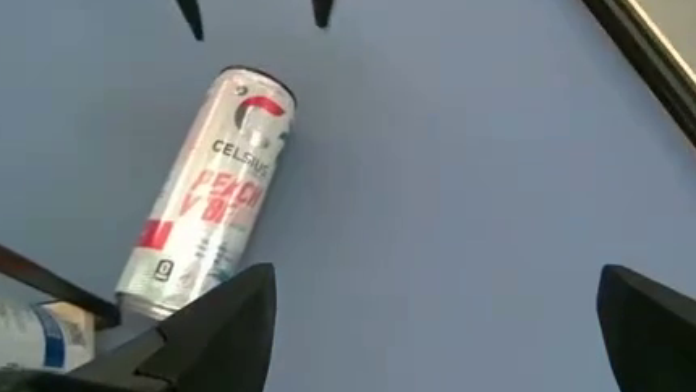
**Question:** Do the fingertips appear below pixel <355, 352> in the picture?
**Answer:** no

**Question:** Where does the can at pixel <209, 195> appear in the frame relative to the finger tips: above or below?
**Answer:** above

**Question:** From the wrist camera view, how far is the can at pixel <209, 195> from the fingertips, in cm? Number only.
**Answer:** 21.8

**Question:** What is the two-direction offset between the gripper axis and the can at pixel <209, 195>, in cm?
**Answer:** 11.5 to the left and 4.6 down

